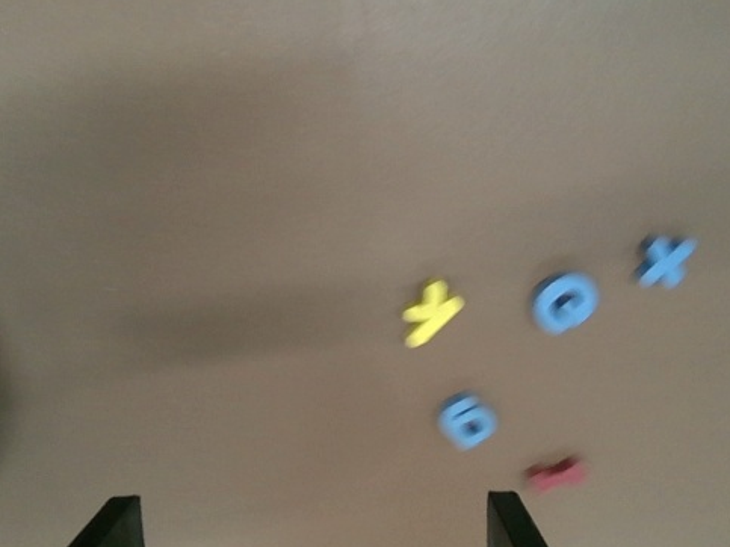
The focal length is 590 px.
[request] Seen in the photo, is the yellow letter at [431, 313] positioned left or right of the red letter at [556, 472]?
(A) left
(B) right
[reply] A
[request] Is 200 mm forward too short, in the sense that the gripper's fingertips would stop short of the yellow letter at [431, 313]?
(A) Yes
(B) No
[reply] B
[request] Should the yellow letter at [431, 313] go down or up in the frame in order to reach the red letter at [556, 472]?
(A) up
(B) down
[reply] B
